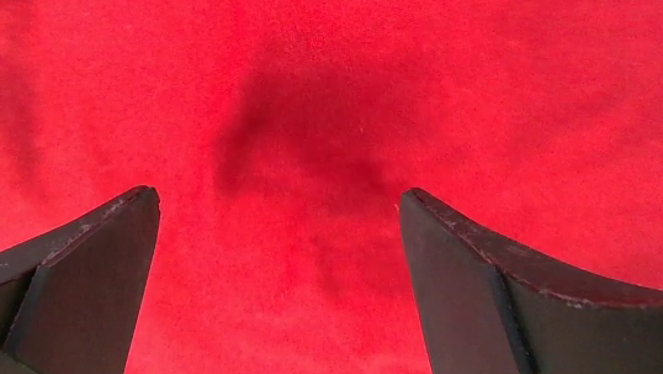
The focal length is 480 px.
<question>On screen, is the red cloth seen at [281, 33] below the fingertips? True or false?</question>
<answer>False.</answer>
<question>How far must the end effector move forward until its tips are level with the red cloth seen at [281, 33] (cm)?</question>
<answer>4.0 centimeters.</answer>
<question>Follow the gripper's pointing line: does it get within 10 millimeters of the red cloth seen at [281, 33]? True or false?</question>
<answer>False.</answer>
